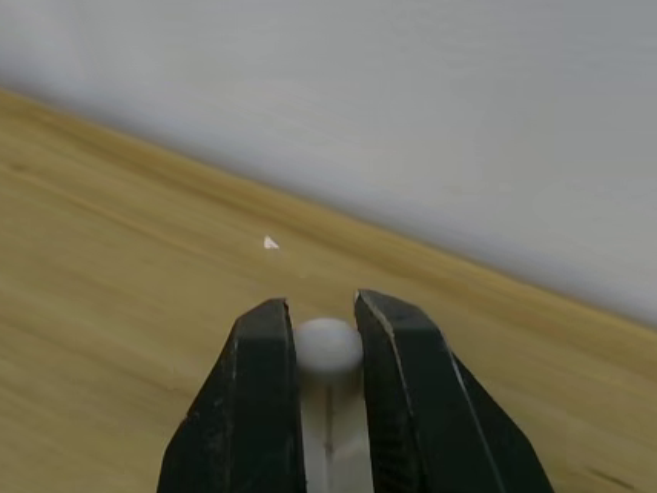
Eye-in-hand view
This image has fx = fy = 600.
nearer the camera? point (386,472) or point (131,268)
Reply in plain English. -> Point (386,472), it seems.
nearer the camera? point (234,441) or point (527,52)
Reply in plain English. -> Point (234,441), it seems.
nearer the camera? point (651,13) or point (387,373)
Reply in plain English. -> Point (387,373), it seems.
Estimate the true distance between point (386,472) and point (131,268). Reply in plain English. -> Around 158 mm, point to point.
